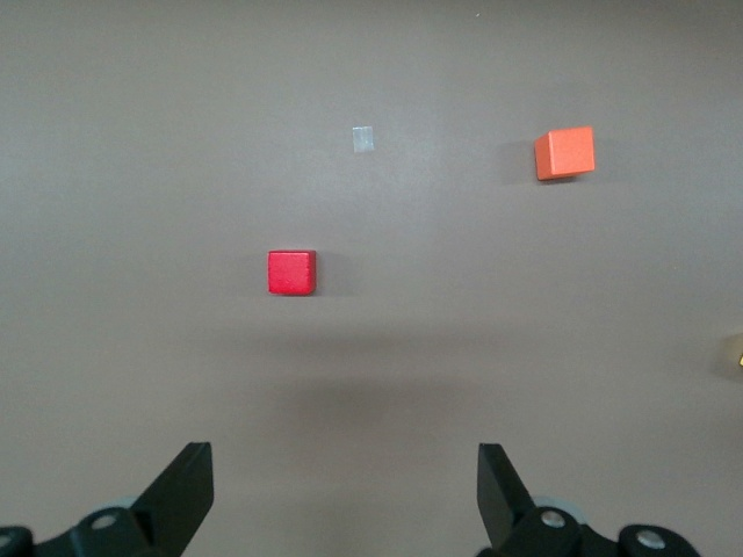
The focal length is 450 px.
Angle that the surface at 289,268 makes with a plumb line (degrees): 88
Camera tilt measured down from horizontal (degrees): 84
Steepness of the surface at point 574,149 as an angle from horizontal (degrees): 6
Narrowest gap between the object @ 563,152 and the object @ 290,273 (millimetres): 278
